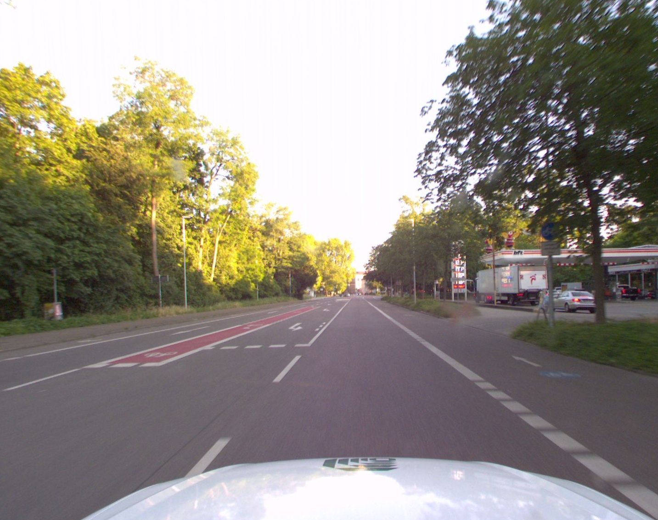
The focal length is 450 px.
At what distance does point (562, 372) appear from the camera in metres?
7.89

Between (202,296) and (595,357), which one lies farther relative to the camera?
(202,296)

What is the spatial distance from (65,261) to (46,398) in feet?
63.2

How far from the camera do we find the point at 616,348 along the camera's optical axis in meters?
8.77

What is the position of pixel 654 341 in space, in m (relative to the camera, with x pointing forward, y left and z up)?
(7.94, -6.11, -1.51)

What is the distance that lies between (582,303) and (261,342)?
22798 mm

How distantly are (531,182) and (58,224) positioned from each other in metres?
23.3

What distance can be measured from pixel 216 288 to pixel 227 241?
1405 cm

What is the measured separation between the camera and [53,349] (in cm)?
1531

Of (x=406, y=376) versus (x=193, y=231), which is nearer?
(x=406, y=376)

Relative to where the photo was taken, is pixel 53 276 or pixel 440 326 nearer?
pixel 440 326

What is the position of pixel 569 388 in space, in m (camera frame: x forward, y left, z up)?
(6.59, -3.73, -1.97)

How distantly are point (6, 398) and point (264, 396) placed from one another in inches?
167

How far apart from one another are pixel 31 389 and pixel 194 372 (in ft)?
8.77

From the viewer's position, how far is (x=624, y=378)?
7209 mm

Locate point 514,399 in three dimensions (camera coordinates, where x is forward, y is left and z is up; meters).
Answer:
(5.97, -2.60, -1.93)

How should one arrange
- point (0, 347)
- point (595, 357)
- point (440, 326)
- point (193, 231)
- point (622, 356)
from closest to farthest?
point (622, 356), point (595, 357), point (0, 347), point (440, 326), point (193, 231)

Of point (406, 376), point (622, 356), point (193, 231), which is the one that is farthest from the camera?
point (193, 231)

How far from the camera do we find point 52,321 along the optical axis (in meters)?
22.8

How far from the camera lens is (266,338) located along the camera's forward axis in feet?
50.3

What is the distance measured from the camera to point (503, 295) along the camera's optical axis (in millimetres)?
43801

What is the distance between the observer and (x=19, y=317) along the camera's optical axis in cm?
2293

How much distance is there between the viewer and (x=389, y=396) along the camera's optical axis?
6.42 m
